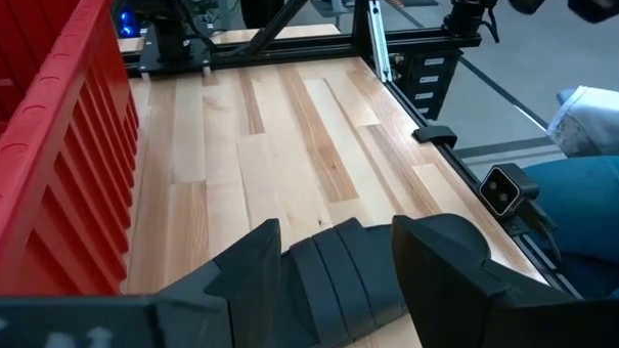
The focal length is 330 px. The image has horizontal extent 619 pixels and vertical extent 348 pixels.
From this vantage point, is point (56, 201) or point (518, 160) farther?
point (518, 160)

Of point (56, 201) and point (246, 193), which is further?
point (246, 193)

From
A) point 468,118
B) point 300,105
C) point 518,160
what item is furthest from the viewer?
point 468,118

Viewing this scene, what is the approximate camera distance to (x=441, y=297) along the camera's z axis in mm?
75

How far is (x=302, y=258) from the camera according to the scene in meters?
0.294

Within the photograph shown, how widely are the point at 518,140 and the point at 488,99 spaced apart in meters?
0.454

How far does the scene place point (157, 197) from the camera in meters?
0.402

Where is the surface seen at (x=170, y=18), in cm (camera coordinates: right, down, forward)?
(-23.5, -26.2, 55.5)

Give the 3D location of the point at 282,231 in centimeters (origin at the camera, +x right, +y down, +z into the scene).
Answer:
(-3.0, 6.5, 37.1)

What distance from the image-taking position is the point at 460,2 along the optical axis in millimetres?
702

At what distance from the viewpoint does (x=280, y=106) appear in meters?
0.553

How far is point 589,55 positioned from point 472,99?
4.916 feet

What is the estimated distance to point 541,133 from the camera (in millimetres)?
2056

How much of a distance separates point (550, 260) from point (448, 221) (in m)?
0.120

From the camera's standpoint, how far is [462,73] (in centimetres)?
260.3

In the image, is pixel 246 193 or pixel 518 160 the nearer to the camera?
pixel 246 193

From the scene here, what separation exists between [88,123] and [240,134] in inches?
9.75

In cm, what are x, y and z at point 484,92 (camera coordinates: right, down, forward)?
(126.8, -59.0, 238.8)

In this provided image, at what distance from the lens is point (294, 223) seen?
38.0cm

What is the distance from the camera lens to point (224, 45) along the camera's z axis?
2.223 ft

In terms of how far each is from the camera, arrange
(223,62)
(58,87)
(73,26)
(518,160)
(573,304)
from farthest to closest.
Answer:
1. (518,160)
2. (223,62)
3. (73,26)
4. (58,87)
5. (573,304)

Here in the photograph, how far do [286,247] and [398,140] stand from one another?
0.244 m

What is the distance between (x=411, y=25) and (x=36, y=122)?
355.8 cm
